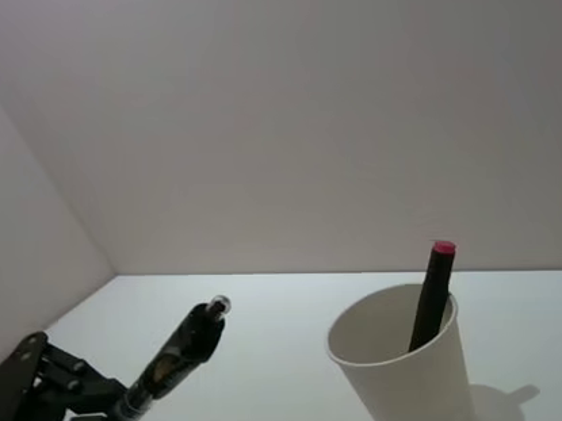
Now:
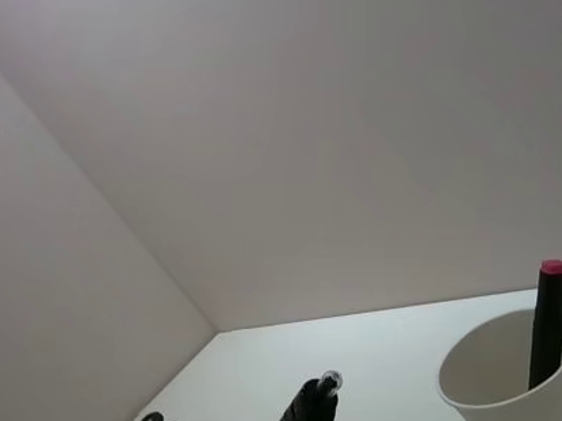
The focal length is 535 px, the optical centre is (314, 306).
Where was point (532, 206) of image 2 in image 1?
[438, 193]
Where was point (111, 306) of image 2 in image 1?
[0, 229]
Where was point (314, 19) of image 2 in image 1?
out of view
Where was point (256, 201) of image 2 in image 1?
[174, 142]
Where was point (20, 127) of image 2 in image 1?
out of view
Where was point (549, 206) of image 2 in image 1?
[453, 195]
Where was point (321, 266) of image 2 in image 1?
[232, 220]
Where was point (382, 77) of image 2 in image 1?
[319, 40]
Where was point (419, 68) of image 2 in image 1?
[355, 38]
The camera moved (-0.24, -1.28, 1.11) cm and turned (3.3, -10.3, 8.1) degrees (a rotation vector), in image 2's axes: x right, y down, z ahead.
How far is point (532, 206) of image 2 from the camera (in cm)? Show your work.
Match in image 1: (438, 193)
Lens distortion: small
Corrected for the turn = (438, 193) rotated by (-3.3, 10.3, -8.1) degrees = (526, 195)
Parallax in y = 195 - 206 = -11 px
Pixels from centre = 195 - 306 = -111 px
Depth = (focal length * move down - pixels from centre * move ahead) / parallax = (535 * (-1.28) - (-111) * 1.11) / (-11) = (-684.8 - (-123.21)) / (-11) = -561.59 / (-11) = 51.1 cm
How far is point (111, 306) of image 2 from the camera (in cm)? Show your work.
Match in image 1: (0, 229)
Lens distortion: small
Corrected for the turn = (0, 229) rotated by (-3.3, 10.3, -8.1) degrees = (114, 300)
Parallax in y = 300 - 306 = -6 px, too small to triangulate
Depth ~ 92.3 cm
